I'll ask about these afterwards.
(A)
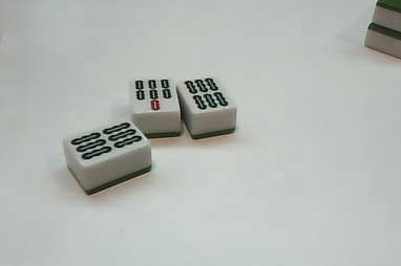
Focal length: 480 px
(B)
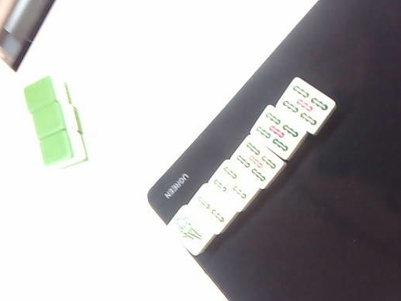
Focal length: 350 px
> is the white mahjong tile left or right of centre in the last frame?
Right.
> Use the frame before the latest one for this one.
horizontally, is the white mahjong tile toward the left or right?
Left.
